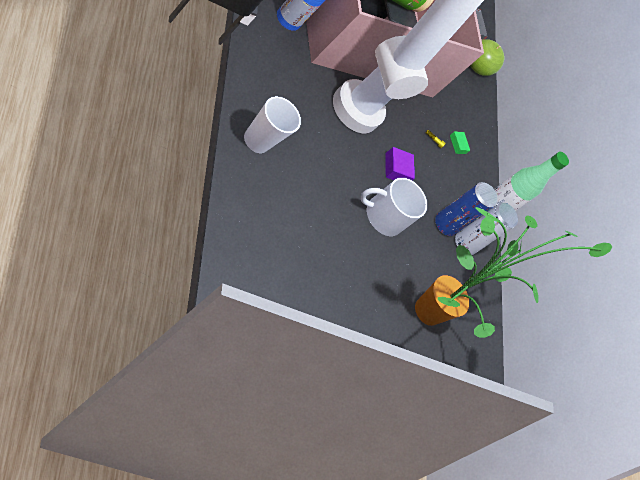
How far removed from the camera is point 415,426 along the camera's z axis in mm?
2257

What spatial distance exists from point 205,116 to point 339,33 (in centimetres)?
80.7

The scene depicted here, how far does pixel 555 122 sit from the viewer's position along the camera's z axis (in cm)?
298.7

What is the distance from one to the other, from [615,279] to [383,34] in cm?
73.1

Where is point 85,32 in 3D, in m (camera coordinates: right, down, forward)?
(-0.568, -0.502, 2.983)

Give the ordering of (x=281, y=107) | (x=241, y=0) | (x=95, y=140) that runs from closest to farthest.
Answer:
1. (x=241, y=0)
2. (x=281, y=107)
3. (x=95, y=140)

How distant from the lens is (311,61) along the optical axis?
241.3 centimetres

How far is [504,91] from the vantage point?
3.242 m

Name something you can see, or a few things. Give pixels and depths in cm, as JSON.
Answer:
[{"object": "mug", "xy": [395, 206], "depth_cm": 225.1}, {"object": "bottle", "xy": [529, 181], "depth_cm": 236.9}]

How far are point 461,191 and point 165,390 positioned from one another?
0.731m

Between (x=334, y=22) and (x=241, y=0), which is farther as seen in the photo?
(x=334, y=22)

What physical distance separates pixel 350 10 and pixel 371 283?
0.518 meters

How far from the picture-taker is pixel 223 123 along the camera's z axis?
221.6 cm

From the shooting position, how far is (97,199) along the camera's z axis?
2.786 meters

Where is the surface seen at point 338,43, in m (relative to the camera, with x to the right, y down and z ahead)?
(0.036, -0.377, 2.365)

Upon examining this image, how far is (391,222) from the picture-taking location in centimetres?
227.9

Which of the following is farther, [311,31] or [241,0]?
[311,31]

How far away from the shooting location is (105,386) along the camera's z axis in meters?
2.224
